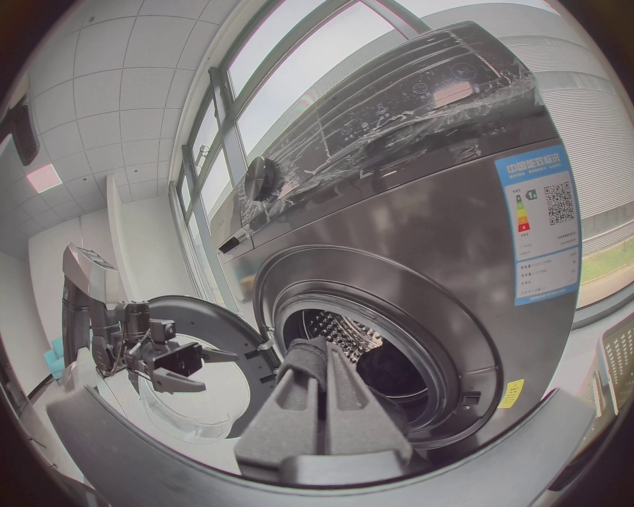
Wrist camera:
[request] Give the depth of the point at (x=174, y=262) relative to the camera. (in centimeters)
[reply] Roughly 245.4 centimeters
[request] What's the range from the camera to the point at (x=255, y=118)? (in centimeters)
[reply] Roughly 112.6 centimeters
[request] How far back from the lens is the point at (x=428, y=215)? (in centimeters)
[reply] Roughly 11.3 centimeters
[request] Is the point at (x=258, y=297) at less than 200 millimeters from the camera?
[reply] No
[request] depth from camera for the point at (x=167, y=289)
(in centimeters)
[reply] Roughly 228.3 centimeters
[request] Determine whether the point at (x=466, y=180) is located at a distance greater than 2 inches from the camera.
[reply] Yes
